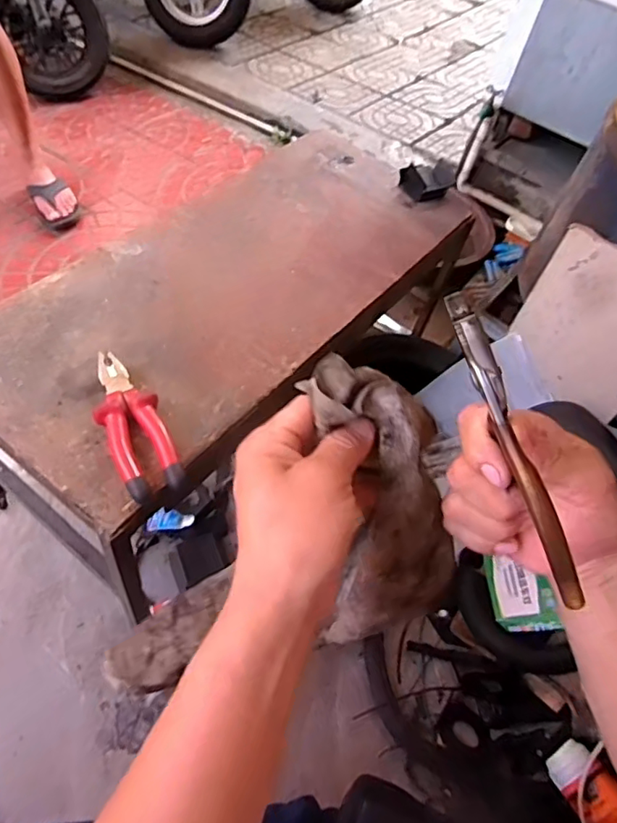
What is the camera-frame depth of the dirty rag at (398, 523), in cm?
41.2
